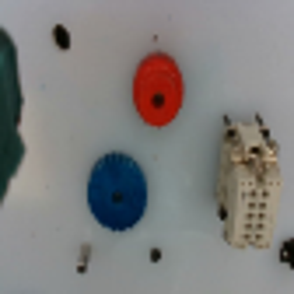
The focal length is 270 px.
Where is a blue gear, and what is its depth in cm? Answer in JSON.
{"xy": [117, 187], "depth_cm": 25.4}
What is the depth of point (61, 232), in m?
0.295
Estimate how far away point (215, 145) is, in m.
0.255
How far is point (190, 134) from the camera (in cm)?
25.1
